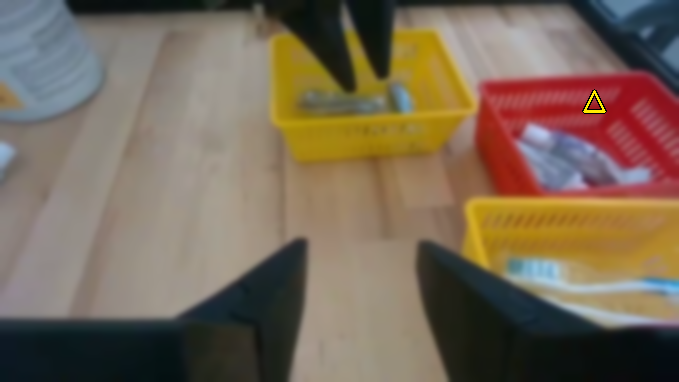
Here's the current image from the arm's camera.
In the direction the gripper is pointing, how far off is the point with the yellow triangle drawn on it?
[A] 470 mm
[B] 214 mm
B
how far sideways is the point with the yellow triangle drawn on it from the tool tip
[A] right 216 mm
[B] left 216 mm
A
